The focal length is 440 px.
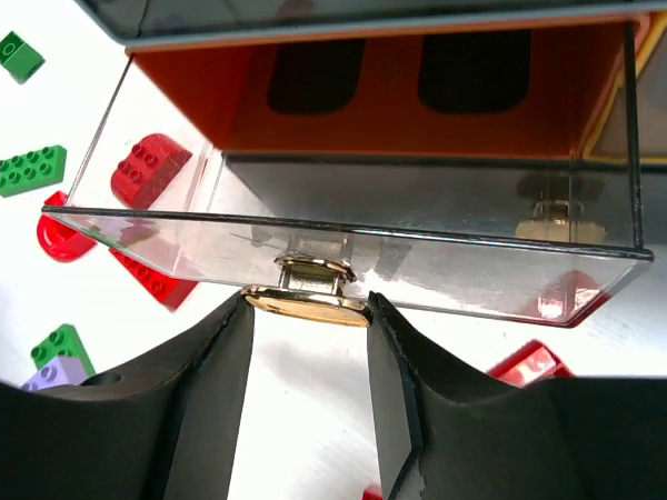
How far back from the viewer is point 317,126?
0.21 m

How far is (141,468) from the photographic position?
0.06m

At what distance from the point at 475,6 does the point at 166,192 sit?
0.13 m

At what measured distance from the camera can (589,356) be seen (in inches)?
8.74

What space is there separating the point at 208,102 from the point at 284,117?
0.04 m

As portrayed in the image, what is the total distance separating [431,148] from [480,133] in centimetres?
2.1

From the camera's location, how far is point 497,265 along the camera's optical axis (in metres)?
0.12

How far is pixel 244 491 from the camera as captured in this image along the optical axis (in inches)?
9.54

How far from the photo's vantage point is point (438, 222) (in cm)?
19.2

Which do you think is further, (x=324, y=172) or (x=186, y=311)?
(x=186, y=311)

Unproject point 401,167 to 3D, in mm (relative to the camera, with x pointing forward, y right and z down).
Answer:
(193, 30, -37)

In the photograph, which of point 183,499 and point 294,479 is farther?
point 294,479

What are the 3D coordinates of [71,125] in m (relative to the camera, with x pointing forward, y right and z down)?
(0.382, -0.233, -0.111)

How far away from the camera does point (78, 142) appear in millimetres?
373

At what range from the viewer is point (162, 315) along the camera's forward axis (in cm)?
29.4

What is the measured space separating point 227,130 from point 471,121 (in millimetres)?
116

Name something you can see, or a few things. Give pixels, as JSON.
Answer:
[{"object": "clear drawer", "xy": [418, 220]}]

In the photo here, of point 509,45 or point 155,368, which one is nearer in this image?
point 155,368
